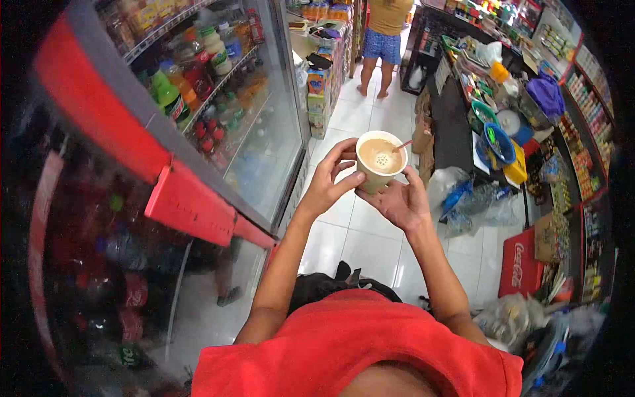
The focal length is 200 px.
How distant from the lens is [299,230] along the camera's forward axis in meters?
0.320

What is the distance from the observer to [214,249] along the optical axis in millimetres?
1063

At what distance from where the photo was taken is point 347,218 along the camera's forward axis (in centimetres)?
141.3

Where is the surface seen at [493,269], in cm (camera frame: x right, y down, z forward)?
(157.6, 64.2, 117.8)

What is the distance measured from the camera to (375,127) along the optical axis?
5.837ft

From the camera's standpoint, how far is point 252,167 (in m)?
0.938

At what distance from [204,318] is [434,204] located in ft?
5.364

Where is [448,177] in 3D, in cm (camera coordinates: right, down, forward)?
(65.5, -9.4, 83.6)

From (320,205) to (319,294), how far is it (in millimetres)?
251

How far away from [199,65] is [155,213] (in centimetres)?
42.6

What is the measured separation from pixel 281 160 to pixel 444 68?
4.649 ft

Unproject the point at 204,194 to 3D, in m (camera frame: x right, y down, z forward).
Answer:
(-0.194, -0.004, 0.321)

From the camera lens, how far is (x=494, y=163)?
0.628m

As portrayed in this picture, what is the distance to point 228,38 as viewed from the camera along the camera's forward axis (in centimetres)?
43.0

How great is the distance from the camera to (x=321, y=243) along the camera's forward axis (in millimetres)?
1408

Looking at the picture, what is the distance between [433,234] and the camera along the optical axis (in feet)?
0.998
